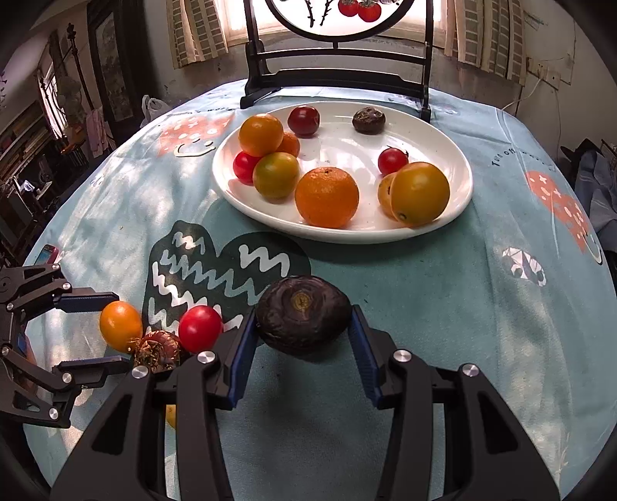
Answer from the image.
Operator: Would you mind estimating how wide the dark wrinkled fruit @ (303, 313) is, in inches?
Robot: 2 in.
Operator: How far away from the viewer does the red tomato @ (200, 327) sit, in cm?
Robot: 12 cm.
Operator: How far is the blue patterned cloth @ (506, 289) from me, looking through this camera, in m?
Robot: 0.12 m.
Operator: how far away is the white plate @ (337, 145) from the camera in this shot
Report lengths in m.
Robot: 0.26 m.
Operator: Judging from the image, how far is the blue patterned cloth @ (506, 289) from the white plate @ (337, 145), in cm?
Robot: 23 cm.
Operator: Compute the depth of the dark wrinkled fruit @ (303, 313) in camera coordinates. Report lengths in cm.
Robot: 11 cm.
